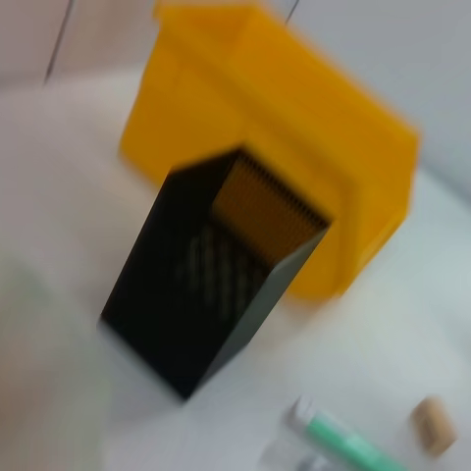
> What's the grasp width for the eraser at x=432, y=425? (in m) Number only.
0.027
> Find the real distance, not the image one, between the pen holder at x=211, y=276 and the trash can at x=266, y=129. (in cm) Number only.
14.8
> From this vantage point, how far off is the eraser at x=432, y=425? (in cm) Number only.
43.2
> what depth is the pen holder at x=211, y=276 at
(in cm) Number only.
31.3
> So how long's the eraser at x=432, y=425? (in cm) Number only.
4.0
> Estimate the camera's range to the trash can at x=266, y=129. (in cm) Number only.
42.2
